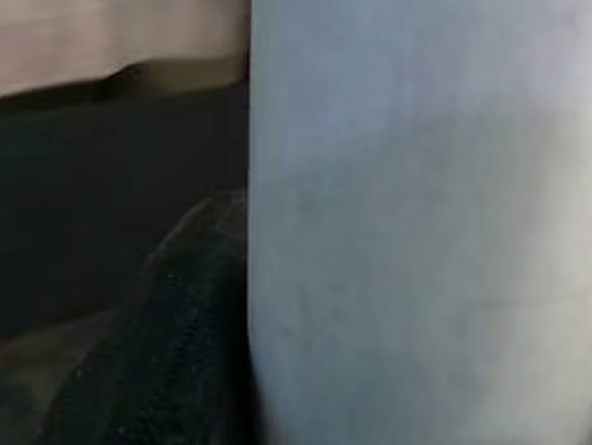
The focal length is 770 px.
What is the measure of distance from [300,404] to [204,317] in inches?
0.42

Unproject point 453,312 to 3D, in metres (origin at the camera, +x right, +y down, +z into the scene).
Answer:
(0.011, 0.006, 0.056)

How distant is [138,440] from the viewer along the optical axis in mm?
60

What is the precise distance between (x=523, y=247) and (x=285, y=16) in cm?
2.4

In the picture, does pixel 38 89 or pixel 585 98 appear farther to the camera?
pixel 38 89

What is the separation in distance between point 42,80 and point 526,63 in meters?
0.863

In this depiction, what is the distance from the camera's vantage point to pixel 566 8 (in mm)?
50

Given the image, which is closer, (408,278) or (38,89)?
(408,278)

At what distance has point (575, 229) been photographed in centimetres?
5.5

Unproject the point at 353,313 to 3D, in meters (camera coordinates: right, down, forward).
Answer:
(0.004, 0.007, 0.058)

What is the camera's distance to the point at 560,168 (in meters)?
0.053

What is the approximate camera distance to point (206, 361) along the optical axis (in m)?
0.064

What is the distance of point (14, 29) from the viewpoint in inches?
31.71

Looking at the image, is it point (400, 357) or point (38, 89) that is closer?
point (400, 357)

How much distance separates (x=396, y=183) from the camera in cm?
5.4

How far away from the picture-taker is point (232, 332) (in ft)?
0.225

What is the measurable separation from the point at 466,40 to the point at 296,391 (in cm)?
3.2

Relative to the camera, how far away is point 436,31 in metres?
0.050

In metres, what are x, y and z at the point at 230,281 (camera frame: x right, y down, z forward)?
(-0.006, 0.005, 0.070)
